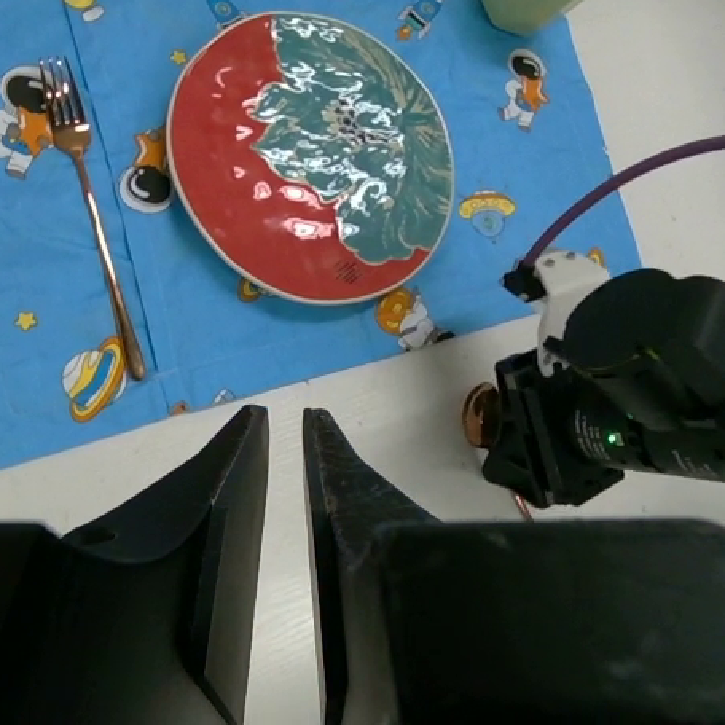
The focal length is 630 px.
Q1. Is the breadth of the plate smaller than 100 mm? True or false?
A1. false

